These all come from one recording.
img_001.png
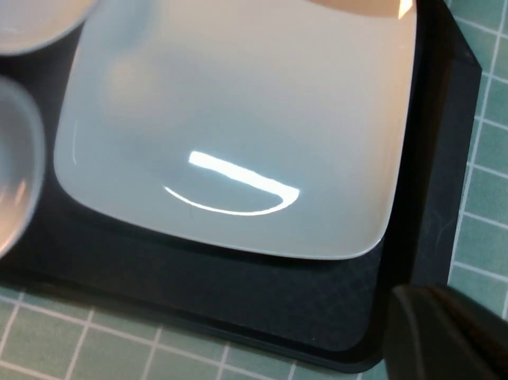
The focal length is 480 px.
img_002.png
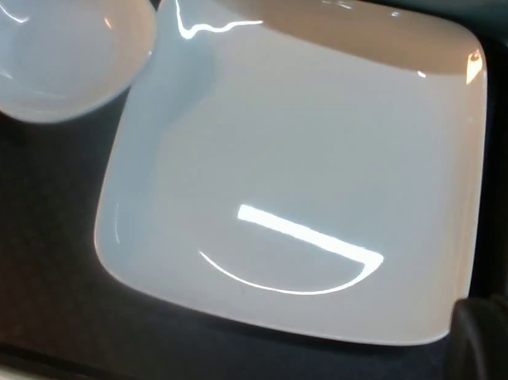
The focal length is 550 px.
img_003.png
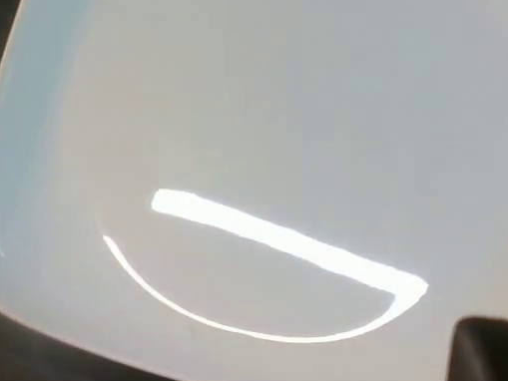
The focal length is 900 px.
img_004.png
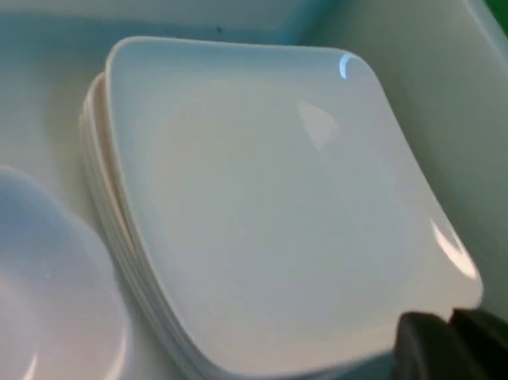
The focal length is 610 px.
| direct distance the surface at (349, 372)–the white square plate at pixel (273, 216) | 10 cm |
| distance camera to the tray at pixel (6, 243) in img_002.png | 36 cm |
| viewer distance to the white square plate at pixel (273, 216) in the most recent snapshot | 38 cm |
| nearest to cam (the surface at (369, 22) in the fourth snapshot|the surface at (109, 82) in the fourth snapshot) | The surface at (109, 82) in the fourth snapshot |
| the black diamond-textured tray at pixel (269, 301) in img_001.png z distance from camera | 34 cm |
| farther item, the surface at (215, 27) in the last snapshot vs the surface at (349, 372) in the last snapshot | The surface at (215, 27) in the last snapshot |
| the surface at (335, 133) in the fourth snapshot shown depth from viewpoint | 44 cm |
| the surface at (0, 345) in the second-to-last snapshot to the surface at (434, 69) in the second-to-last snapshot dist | 22 cm |
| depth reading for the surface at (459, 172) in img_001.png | 35 cm |
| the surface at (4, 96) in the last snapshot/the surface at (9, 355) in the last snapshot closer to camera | The surface at (9, 355) in the last snapshot |
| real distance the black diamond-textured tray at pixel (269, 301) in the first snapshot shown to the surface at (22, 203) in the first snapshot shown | 18 cm |
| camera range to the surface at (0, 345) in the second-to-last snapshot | 35 cm |
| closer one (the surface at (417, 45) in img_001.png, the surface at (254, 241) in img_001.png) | The surface at (254, 241) in img_001.png |
